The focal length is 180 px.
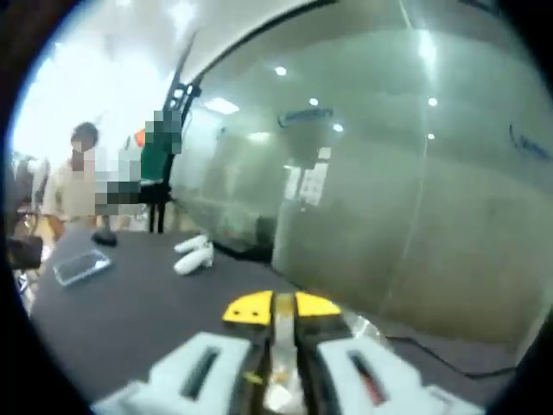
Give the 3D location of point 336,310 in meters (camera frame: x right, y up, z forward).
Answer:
(0.026, -0.050, 0.078)

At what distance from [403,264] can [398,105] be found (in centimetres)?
42.7

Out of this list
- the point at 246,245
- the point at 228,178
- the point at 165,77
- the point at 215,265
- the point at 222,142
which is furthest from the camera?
the point at 165,77

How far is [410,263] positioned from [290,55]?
96.9 cm

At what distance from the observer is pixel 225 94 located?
104.0cm

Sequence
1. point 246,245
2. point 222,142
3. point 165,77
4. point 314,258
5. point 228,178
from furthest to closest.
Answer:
point 165,77 > point 222,142 > point 228,178 > point 246,245 > point 314,258

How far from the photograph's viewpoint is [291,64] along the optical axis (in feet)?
2.116

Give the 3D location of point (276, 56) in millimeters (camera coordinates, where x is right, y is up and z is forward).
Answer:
(-39, 826, 727)

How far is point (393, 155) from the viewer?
0.391 m

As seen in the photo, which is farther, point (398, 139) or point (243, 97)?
point (243, 97)

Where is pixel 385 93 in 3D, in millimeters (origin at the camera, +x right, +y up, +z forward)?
(300, 339, 391)

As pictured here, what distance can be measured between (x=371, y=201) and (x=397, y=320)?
0.328 metres

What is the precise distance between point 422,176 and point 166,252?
73.7cm

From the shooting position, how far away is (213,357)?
4.3 centimetres

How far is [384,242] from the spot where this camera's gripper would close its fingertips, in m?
0.364

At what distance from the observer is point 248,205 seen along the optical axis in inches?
29.84

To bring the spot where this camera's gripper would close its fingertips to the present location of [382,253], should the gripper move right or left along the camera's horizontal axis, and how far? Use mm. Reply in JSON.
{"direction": "right", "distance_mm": 237}

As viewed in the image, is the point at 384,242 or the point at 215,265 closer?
the point at 384,242

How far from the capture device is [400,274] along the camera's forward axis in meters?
0.359

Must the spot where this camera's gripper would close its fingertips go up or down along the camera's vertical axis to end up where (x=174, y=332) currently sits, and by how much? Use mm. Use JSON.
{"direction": "down", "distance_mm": 138}

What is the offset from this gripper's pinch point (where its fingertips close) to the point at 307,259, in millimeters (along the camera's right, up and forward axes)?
(64, -104, 430)

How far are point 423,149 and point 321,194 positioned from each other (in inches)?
12.76

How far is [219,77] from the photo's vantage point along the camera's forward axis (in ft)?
4.013

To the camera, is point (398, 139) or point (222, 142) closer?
point (398, 139)

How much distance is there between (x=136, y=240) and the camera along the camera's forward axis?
1.476 feet

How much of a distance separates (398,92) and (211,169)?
101.6 cm

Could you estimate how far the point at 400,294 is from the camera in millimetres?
349
